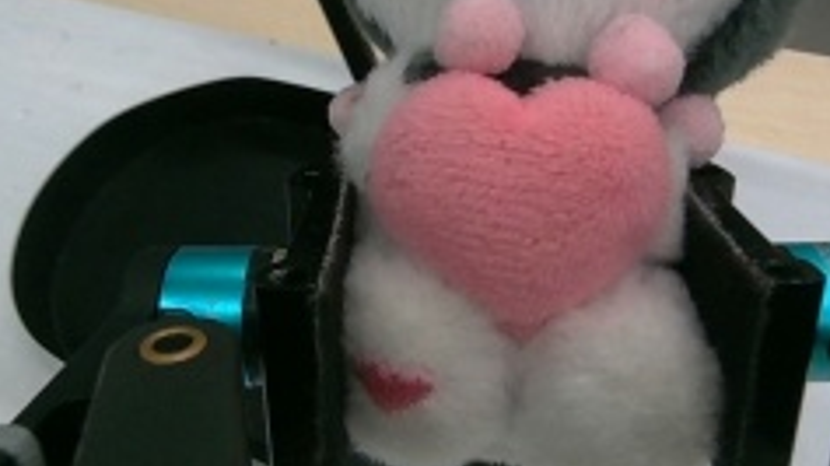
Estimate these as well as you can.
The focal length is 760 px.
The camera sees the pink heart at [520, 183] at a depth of 7.8 centimetres.
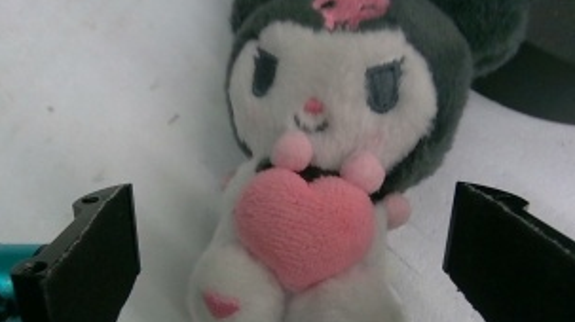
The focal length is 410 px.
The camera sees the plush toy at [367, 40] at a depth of 9.2 centimetres.
